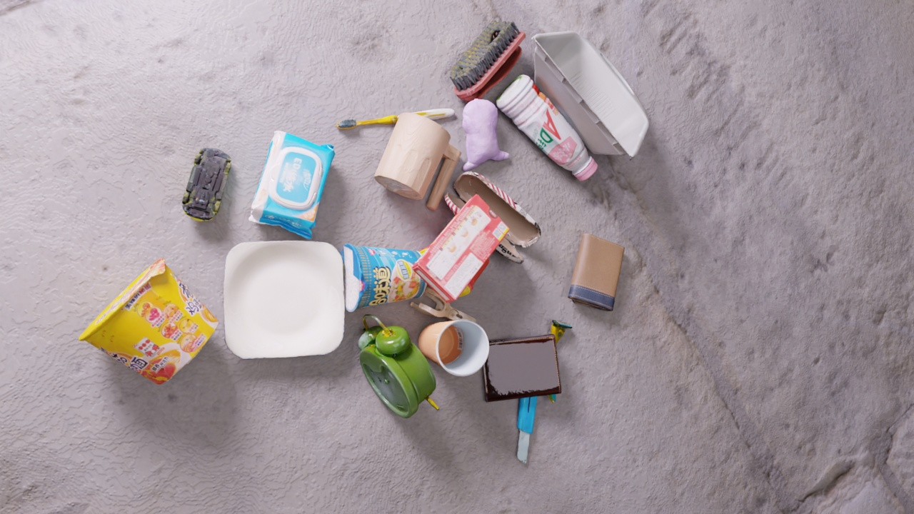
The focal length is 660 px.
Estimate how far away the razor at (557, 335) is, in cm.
106.9
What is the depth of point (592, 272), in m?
1.086
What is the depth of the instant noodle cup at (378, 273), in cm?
95.0
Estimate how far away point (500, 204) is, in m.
0.979
